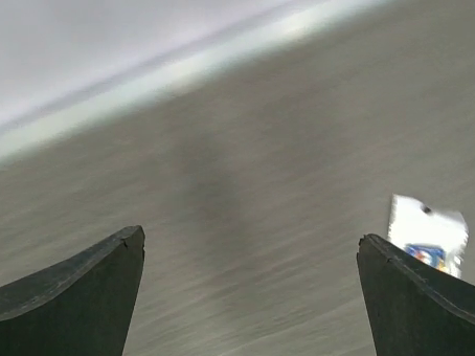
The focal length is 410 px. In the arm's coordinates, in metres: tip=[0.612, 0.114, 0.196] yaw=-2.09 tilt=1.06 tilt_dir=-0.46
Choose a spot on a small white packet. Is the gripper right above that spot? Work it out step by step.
Small white packet: pixel (428, 237)
Spot straight below the gripper: (276, 256)
Offset right in the image ≈ 0.113 m
Offset up in the image ≈ 0.014 m
Image right, in the arm's axes = (cos(yaw), sin(yaw)) = (cos(-2.09), sin(-2.09)) = (-0.496, -0.868)
Image up, in the arm's axes = (-sin(yaw), cos(yaw)) = (0.868, -0.496)
Move = offset right * image right + offset up * image up = 0.113 * (-0.496, -0.868) + 0.014 * (0.868, -0.496) = (-0.044, -0.105) m
Goal = tip + move = (0.612, 0.114) + (-0.044, -0.105) = (0.568, 0.009) m
Length of the move = sqrt((-0.044)^2 + (-0.105)^2) = 0.114 m
Lined up (within 0.02 m)? 0.114 >= 0.02, so no
